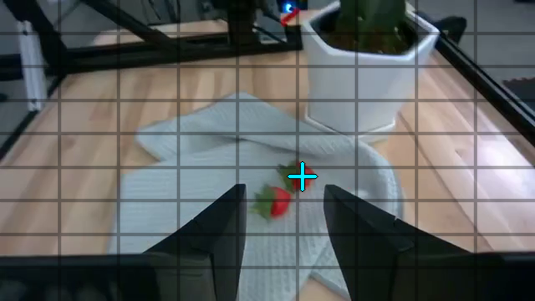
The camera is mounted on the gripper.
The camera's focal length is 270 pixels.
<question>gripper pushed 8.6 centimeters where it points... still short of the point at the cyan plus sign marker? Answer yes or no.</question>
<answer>Yes</answer>
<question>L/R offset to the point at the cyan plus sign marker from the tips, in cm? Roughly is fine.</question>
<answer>3 centimeters to the right</answer>
